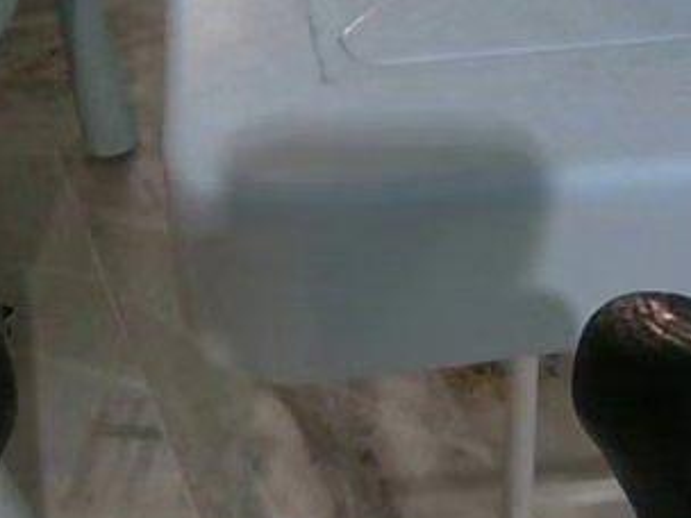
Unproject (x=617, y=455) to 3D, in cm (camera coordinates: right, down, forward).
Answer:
(2.8, 2.1, 10.1)

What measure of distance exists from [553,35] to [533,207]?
48mm

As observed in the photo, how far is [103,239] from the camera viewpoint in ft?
3.773

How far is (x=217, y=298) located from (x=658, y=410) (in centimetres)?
8.0

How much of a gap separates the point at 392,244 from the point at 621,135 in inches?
1.55

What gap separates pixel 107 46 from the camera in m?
1.197

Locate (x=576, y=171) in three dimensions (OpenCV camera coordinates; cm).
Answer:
(3.4, -1.3, 14.4)

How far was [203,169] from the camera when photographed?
14.8 cm

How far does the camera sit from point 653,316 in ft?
0.315

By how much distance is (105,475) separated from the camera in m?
0.912

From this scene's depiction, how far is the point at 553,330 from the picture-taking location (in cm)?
15.7

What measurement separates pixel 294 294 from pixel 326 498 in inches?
30.90

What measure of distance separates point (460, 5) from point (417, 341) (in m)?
0.070

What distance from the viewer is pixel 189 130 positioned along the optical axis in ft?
0.512

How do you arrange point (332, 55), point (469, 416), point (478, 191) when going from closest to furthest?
point (478, 191)
point (332, 55)
point (469, 416)

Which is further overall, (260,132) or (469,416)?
(469,416)

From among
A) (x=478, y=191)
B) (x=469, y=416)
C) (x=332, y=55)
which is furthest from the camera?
(x=469, y=416)

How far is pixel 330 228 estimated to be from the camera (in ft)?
0.471

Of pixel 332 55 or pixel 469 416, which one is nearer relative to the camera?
pixel 332 55

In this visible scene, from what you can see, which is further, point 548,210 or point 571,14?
point 571,14

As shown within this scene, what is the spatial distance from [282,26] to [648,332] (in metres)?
0.109

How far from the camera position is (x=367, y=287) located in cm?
15.0

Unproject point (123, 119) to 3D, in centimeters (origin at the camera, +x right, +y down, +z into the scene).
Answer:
(-30.0, -19.0, 125.3)
